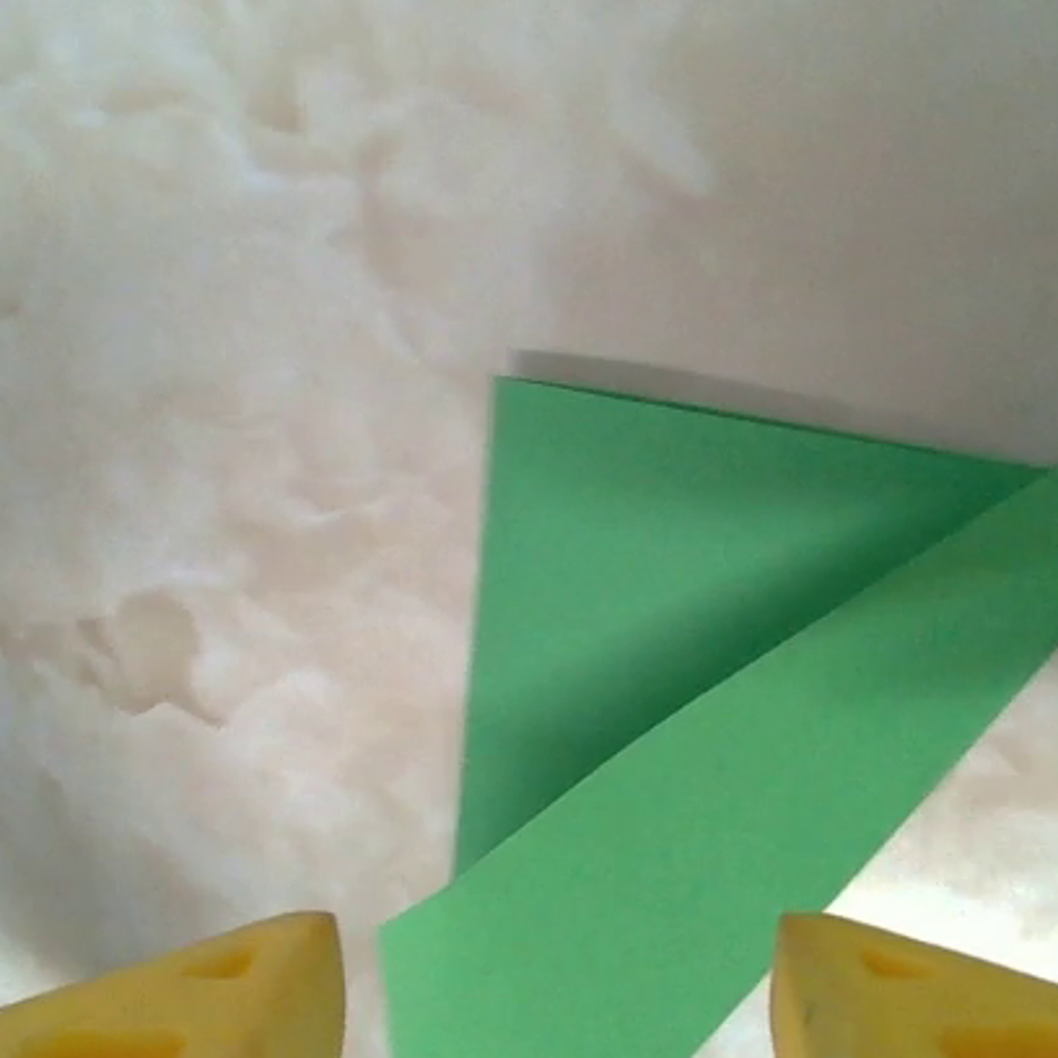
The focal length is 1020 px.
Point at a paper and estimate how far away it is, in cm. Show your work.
Pixel: (556, 984)
Edge pixels: (486, 541), (857, 870)
Size in pixels = √((857 - 486)² + (870 - 541)²) = 496 px
Actual size ≈ 7.1 cm
Distance from the camera = focal length · actual size / size in pixels = 1020 · 7.1 / 496 = 14.6 cm
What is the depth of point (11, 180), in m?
0.20
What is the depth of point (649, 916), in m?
0.15
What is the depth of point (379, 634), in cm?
17.3
